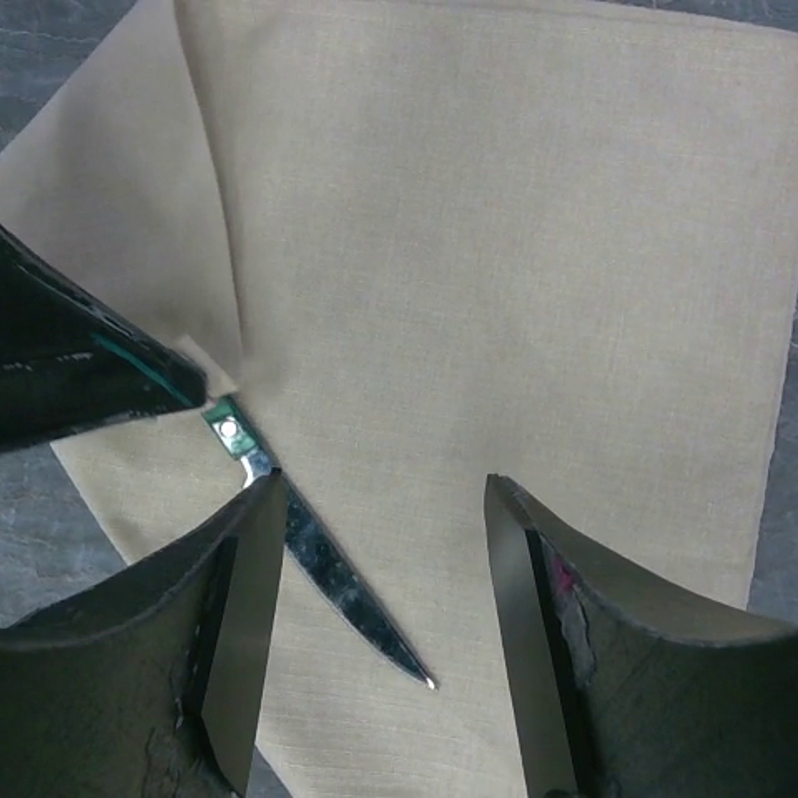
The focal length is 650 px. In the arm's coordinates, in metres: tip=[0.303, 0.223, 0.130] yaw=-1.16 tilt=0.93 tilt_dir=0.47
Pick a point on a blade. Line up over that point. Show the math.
Blade: pixel (339, 582)
Where the gripper would land: (410, 468)
Offset right in the image ≈ -0.029 m
Offset up in the image ≈ -0.046 m
Image right, in the arm's axes = (cos(yaw), sin(yaw)) = (cos(-1.16), sin(-1.16)) = (0.399, -0.917)
Image up, in the arm's axes = (-sin(yaw), cos(yaw)) = (0.917, 0.399)
Move = offset right × image right + offset up × image up = -0.029 × (0.399, -0.917) + (-0.046) × (0.917, 0.399) = (-0.054, 0.008) m
Goal = tip + move = (0.303, 0.223) + (-0.054, 0.008) = (0.249, 0.231) m
Length of the move = √((-0.054)² + 0.008²) = 0.055 m
Lined up before moving (within 0.02 m)? 0.055 ≥ 0.02, so no
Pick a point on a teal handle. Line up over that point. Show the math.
Teal handle: pixel (231, 436)
Where the gripper would land: (410, 468)
Offset right in the image ≈ -0.072 m
Offset up in the image ≈ 0.013 m
Image right, in the arm's axes = (cos(yaw), sin(yaw)) = (cos(-1.16), sin(-1.16)) = (0.399, -0.917)
Image up, in the arm's axes = (-sin(yaw), cos(yaw)) = (0.917, 0.399)
Move = offset right × image right + offset up × image up = -0.072 × (0.399, -0.917) + 0.013 × (0.917, 0.399) = (-0.017, 0.071) m
Goal = tip + move = (0.303, 0.223) + (-0.017, 0.071) = (0.286, 0.294) m
Length of the move = √((-0.017)² + 0.071²) = 0.073 m
Lined up before moving (within 0.02 m)? 0.073 ≥ 0.02, so no
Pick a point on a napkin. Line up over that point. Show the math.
Napkin: pixel (529, 251)
Where the gripper would land: (410, 468)
Offset right in the image ≈ 0.050 m
Offset up in the image ≈ 0.086 m
Image right, in the arm's axes = (cos(yaw), sin(yaw)) = (cos(-1.16), sin(-1.16)) = (0.399, -0.917)
Image up, in the arm's axes = (-sin(yaw), cos(yaw)) = (0.917, 0.399)
Move = offset right × image right + offset up × image up = 0.050 × (0.399, -0.917) + 0.086 × (0.917, 0.399) = (0.099, -0.012) m
Goal = tip + move = (0.303, 0.223) + (0.099, -0.012) = (0.402, 0.211) m
Length of the move = √(0.099² + (-0.012)²) = 0.100 m
Lined up before moving (within 0.02 m)? 0.100 ≥ 0.02, so no
